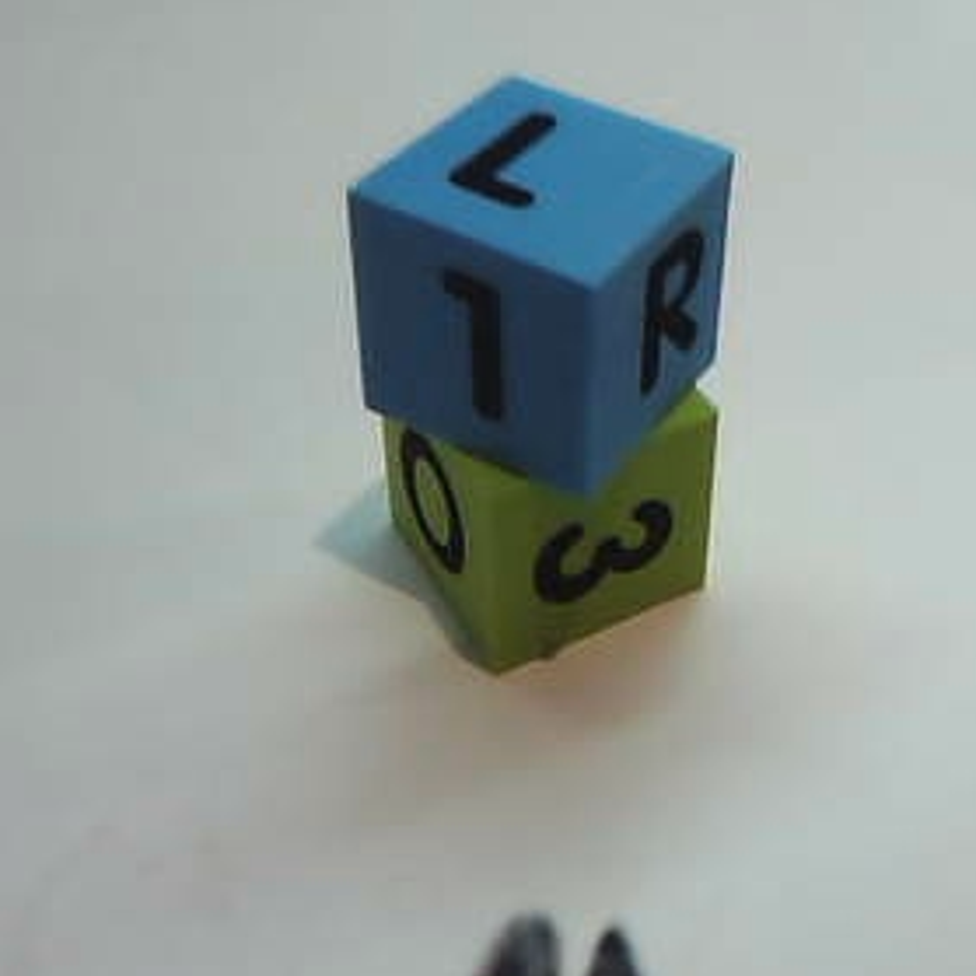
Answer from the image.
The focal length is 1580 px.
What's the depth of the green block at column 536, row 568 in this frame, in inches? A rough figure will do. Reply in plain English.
The green block at column 536, row 568 appears at a camera distance of 12in.
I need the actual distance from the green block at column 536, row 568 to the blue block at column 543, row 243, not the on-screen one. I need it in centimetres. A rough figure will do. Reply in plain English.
The distance of the green block at column 536, row 568 from the blue block at column 543, row 243 is about 7cm.
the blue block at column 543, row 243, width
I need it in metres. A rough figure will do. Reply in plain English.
The real width of the blue block at column 543, row 243 is roughly 0.07m.
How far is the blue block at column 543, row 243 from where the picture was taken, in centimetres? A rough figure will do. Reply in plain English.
From the viewpoint of this photo, the blue block at column 543, row 243 is 26cm away.
